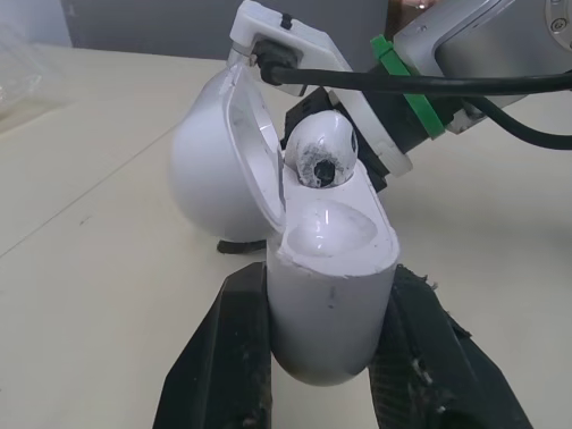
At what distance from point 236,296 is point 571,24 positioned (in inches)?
7.41

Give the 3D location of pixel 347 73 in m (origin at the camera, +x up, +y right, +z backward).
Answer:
(0.052, 0.023, -0.169)

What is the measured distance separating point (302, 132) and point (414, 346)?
41mm

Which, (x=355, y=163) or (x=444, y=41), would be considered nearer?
(x=355, y=163)

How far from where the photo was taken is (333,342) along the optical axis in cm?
7.0

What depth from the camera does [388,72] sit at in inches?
8.10

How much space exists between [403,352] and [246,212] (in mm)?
33

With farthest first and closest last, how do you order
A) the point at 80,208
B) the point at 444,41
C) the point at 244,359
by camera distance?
the point at 80,208, the point at 444,41, the point at 244,359

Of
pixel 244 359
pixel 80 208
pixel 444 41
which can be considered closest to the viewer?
pixel 244 359

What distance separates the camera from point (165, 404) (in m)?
0.060

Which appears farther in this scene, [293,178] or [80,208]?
[80,208]

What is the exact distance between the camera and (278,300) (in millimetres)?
70

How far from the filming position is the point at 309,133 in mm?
80

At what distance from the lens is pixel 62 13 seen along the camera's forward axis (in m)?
0.764

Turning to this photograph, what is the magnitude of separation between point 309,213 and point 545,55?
0.172m

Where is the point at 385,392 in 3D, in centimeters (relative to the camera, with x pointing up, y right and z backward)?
(-2.9, 1.6, -7.2)

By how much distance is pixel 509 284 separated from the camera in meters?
0.233

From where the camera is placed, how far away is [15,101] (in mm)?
466

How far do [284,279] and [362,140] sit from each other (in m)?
0.154

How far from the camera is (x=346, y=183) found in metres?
0.080

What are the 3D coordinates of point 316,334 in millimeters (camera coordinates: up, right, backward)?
(-19, 5, -69)

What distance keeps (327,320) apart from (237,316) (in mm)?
14

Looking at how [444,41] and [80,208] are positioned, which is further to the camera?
[80,208]
